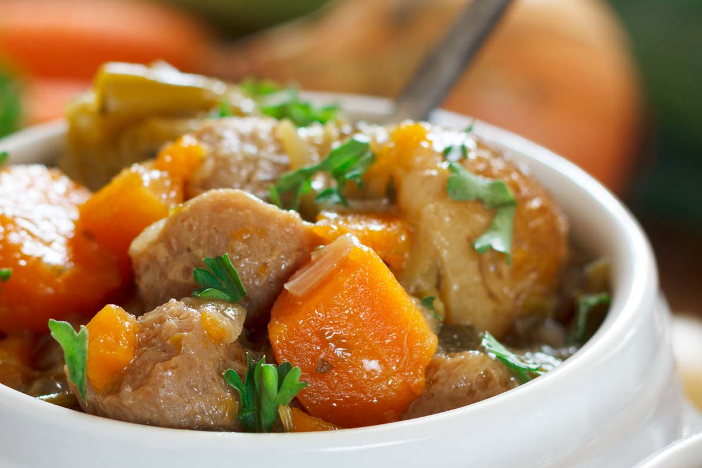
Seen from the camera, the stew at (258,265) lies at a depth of 27 centimeters.
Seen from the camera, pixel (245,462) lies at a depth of 25 centimeters.
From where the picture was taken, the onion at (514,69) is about 48 centimeters away.
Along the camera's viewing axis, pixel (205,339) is 26 centimeters out.
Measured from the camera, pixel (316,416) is 27 centimeters away.
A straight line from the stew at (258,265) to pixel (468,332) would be 3 centimeters long.
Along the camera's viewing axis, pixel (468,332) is 28 centimeters out.
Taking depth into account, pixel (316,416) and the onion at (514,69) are 23 centimeters apart.
